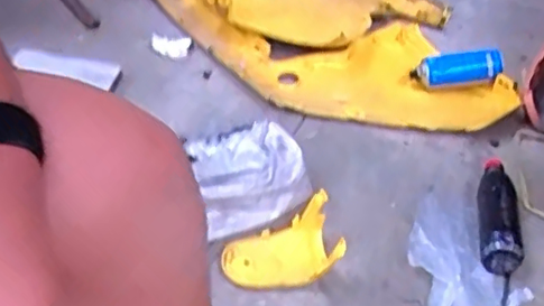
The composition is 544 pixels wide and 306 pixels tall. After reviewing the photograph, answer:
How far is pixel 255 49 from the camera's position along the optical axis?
1.368 m

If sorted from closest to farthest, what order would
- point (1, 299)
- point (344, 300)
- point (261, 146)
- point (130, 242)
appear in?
point (1, 299) → point (130, 242) → point (344, 300) → point (261, 146)

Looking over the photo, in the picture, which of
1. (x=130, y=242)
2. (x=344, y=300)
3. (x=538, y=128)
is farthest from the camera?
(x=538, y=128)

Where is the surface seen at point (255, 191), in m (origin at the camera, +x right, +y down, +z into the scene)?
(-0.025, 0.058, 1.039)

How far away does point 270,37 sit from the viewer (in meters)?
1.388

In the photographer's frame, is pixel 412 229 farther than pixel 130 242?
Yes

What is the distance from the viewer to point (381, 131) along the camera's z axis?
4.045 ft

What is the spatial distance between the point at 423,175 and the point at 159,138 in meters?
0.867

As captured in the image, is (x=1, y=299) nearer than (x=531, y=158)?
Yes

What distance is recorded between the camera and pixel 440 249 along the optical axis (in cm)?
101.3

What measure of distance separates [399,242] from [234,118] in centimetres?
37.8

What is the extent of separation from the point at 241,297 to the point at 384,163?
39.3 cm

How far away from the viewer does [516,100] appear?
127.8cm

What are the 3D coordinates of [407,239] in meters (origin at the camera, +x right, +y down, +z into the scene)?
(0.211, 0.134, 1.043)

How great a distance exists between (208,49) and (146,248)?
1.037 m

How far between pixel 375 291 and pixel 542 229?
1.107 ft

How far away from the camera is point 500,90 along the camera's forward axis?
4.244 ft

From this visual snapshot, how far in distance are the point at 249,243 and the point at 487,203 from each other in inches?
15.48

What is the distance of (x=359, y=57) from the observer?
1.343 meters

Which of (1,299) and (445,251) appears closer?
(1,299)

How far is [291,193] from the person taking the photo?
3.393ft

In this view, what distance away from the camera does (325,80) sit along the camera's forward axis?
4.409 ft

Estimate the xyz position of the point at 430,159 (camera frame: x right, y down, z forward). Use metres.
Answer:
(0.283, 0.012, 1.196)
